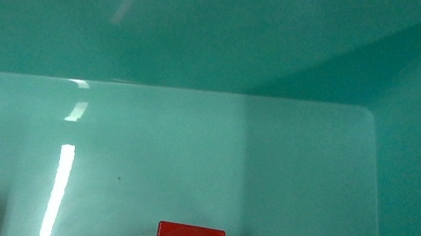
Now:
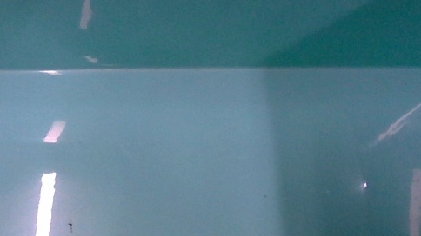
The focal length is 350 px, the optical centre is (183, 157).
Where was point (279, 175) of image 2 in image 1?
[245, 162]
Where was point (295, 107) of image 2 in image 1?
[261, 121]
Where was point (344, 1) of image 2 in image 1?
[288, 66]
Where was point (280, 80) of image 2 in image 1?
[254, 103]
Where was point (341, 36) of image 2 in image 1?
[291, 82]
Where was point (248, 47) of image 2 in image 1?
[234, 82]
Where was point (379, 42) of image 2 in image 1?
[315, 88]
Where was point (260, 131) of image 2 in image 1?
[237, 134]
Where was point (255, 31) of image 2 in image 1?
[238, 75]
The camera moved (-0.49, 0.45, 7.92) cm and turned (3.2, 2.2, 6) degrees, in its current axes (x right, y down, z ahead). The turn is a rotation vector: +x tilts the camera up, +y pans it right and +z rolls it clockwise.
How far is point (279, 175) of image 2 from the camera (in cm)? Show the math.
In image 1: (245, 162)
Lens distortion: small
Corrected for the turn = (245, 162) rotated by (-3.2, -2.2, -6) degrees = (233, 176)
Parallax in x = 233 - 279 = -46 px
Pixels from centre = 233 - 183 = 50 px
Depth = (focal length * move right - pixels from centre * move ahead) / parallax = (350 * (-0.49) - 50 * 7.92) / (-46) = (-171.5 - 396) / (-46) = -567.5 / (-46) = 12.3 cm
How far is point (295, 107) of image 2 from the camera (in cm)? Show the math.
In image 1: (261, 121)
Lens distortion: small
Corrected for the turn = (261, 121) rotated by (-3.2, -2.2, -6) degrees = (244, 134)
Parallax in x = 244 - 295 = -51 px
Pixels from centre = 244 - 183 = 61 px
Depth = (focal length * move right - pixels from centre * move ahead) / parallax = (350 * (-0.49) - 61 * 7.92) / (-51) = (-171.5 - 483.12) / (-51) = -654.62 / (-51) = 12.8 cm
